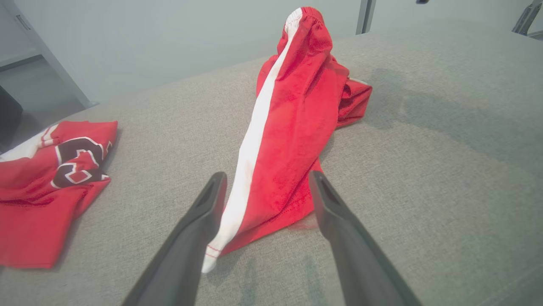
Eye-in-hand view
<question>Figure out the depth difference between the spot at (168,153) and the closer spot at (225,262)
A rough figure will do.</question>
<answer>8cm.</answer>
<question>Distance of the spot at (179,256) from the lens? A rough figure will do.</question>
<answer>6cm.</answer>
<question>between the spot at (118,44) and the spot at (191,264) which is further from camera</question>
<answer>The spot at (118,44).</answer>
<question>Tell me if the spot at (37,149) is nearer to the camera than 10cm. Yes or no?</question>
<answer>No.</answer>
